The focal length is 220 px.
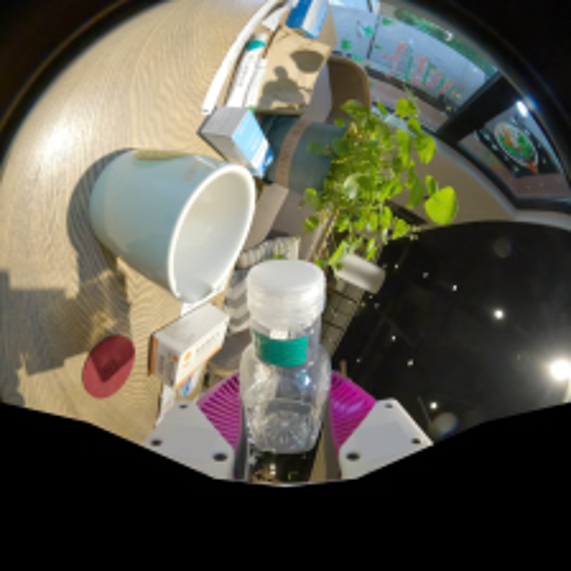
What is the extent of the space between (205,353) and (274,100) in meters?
0.39

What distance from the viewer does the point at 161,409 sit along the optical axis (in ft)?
1.11

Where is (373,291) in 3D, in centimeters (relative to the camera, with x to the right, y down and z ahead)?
(217.0, 17.3, 524.7)

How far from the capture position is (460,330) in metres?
2.38

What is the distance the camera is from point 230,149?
0.19m

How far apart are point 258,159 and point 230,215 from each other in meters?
0.13

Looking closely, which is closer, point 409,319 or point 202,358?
point 202,358

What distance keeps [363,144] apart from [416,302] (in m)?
4.22

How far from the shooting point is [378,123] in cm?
22.3

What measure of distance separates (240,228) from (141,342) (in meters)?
0.20

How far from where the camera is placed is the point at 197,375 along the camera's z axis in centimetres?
42.7

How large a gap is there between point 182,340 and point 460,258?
3.80 m

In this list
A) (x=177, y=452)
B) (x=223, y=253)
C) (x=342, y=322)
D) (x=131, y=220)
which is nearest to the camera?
(x=177, y=452)

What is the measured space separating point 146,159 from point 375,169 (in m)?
0.27

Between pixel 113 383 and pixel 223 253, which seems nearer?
pixel 223 253

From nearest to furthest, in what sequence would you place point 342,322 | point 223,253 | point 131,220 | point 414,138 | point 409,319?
point 131,220, point 223,253, point 414,138, point 409,319, point 342,322

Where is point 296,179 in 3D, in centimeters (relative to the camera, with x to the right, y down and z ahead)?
(1.6, -15.1, 29.5)

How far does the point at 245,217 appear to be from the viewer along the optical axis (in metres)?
0.15

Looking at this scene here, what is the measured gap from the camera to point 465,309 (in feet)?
7.83

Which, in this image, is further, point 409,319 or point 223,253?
point 409,319

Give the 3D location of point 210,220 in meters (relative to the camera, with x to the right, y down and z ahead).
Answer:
(-0.057, -0.049, 0.158)

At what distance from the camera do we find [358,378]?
4.94 m

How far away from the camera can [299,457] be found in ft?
12.09
